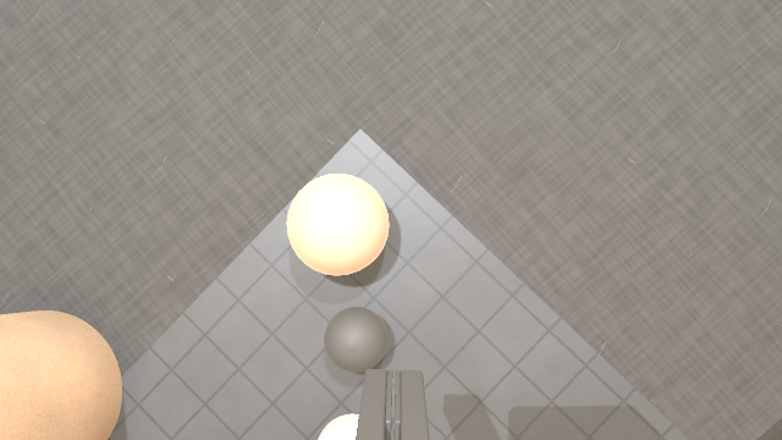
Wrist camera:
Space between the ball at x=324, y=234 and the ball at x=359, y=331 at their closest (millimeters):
24
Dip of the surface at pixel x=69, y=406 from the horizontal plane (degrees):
87
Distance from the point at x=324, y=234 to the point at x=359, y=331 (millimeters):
69
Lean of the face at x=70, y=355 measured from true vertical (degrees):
3
